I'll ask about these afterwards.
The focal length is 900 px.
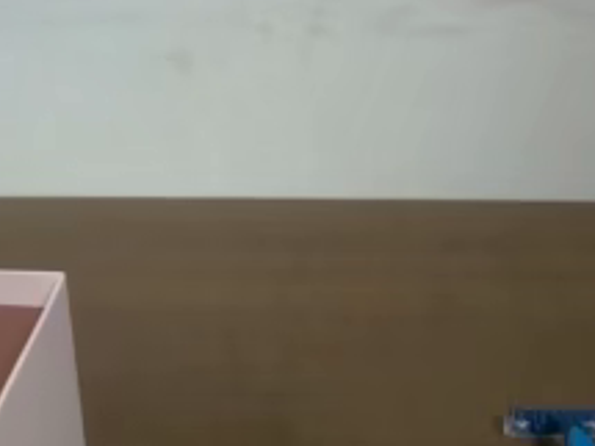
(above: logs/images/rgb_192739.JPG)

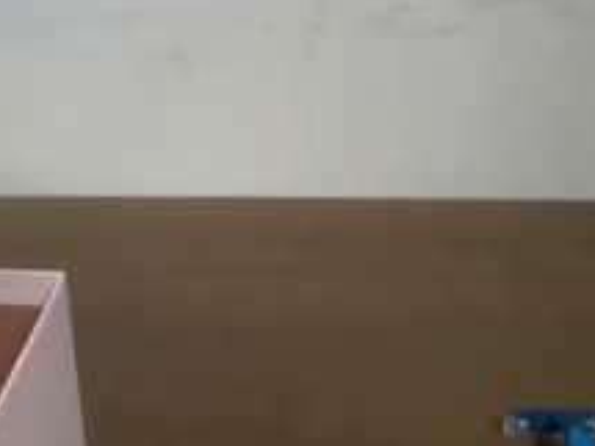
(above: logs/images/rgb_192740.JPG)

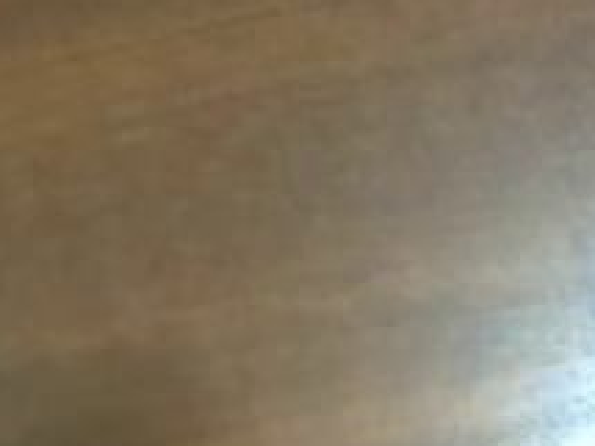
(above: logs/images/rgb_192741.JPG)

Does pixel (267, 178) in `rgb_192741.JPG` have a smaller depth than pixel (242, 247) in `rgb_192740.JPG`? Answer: Yes.
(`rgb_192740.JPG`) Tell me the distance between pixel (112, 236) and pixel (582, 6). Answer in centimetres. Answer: 32.1
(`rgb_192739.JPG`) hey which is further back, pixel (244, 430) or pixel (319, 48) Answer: pixel (319, 48)
